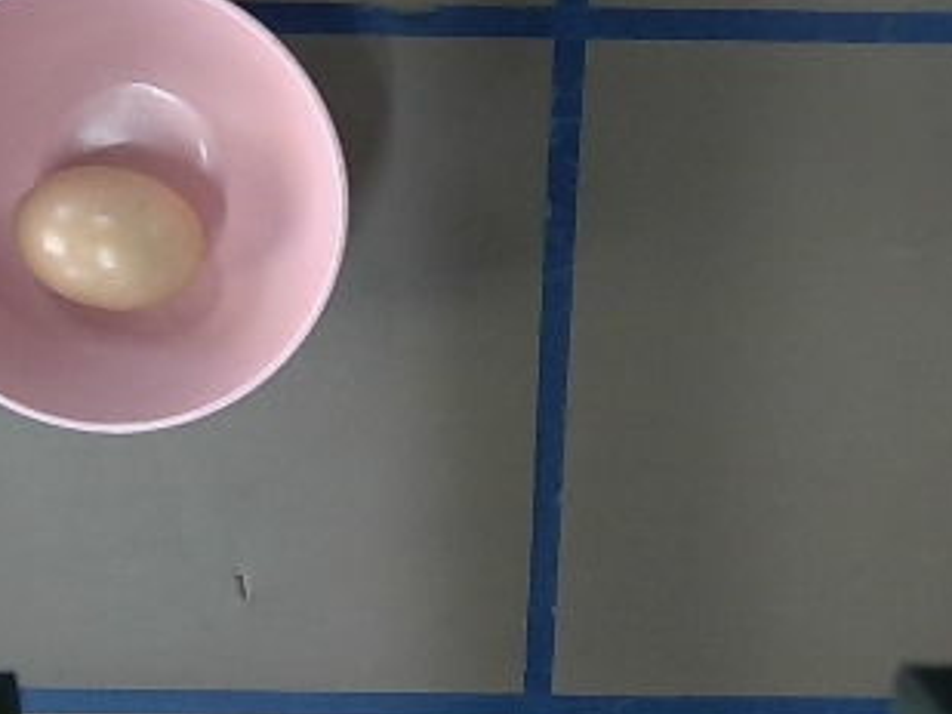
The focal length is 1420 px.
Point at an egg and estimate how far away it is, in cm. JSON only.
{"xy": [106, 235], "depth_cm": 42.1}
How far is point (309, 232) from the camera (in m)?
0.42
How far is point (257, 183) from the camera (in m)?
0.44
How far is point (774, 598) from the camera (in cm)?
48.5
